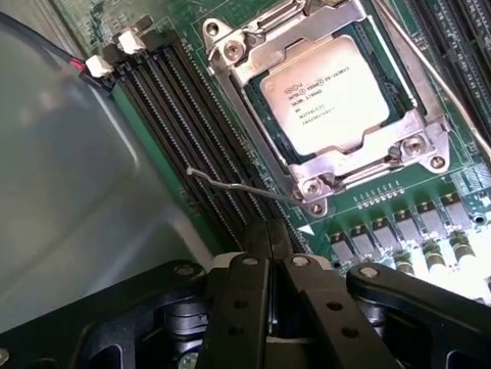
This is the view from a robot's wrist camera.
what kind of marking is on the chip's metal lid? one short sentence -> The lid has several lines of small dark printed text.
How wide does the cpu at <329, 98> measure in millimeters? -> 43 mm
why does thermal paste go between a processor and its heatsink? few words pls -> fills air gaps, improves heat transfer
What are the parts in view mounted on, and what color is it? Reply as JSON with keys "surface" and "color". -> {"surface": "circuit board", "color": "green"}
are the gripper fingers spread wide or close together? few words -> close together
